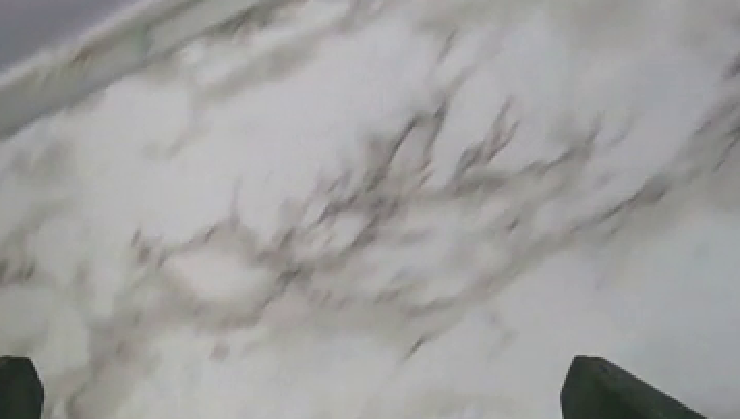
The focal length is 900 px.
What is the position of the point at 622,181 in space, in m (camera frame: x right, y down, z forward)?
(0.078, -0.008, 0.282)

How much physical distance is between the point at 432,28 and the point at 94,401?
0.205 m

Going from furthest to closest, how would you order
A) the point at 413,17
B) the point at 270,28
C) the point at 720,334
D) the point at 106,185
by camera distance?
the point at 106,185, the point at 270,28, the point at 413,17, the point at 720,334

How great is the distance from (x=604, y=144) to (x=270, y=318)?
0.136m

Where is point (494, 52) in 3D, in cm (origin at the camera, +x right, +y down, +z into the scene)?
(4.2, -5.4, 31.6)

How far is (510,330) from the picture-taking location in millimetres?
288

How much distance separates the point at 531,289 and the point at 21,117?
0.924 ft

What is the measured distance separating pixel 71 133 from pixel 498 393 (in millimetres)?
242

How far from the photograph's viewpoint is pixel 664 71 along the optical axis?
0.284 m

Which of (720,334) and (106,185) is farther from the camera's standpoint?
(106,185)

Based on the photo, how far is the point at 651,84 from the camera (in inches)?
11.20

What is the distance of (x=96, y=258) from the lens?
1.278 ft

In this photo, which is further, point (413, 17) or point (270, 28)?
point (270, 28)

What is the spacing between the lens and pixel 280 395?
1.067 ft

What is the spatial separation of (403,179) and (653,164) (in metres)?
0.087

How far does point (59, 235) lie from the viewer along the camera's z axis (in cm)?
40.5

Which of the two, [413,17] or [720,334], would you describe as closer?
[720,334]

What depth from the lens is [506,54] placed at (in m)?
0.313

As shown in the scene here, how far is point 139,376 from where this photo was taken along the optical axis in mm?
361

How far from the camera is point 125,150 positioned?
0.396 m

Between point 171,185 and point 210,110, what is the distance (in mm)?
35

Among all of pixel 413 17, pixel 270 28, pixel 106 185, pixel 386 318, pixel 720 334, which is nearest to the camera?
pixel 720 334

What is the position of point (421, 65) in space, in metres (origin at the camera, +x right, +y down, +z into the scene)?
(0.018, -0.052, 0.330)
